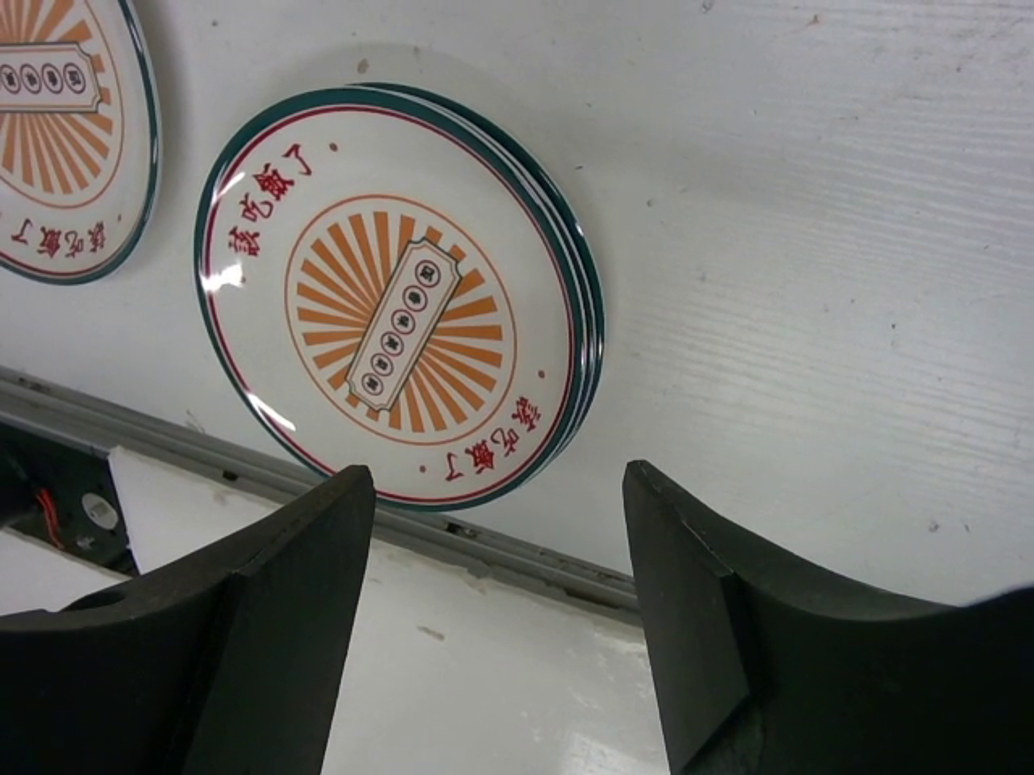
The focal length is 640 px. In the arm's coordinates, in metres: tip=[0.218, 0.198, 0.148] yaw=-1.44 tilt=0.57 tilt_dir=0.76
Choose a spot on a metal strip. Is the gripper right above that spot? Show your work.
Metal strip: pixel (49, 410)
Where the gripper would land: (607, 331)
Offset right in the image ≈ -0.373 m
Offset up in the image ≈ -0.097 m
Image right, in the arm's axes = (cos(yaw), sin(yaw)) = (cos(-1.44), sin(-1.44)) = (0.130, -0.991)
Image up, in the arm's axes = (-sin(yaw), cos(yaw)) = (0.991, 0.130)
Move = offset right × image right + offset up × image up = -0.373 × (0.130, -0.991) + (-0.097) × (0.991, 0.130) = (-0.145, 0.357) m
Goal = tip + move = (0.218, 0.198) + (-0.145, 0.357) = (0.073, 0.555) m
Length of the move = √((-0.145)² + 0.357²) = 0.385 m
Lined up (within 0.02 m)? 0.385 ≥ 0.02, so no
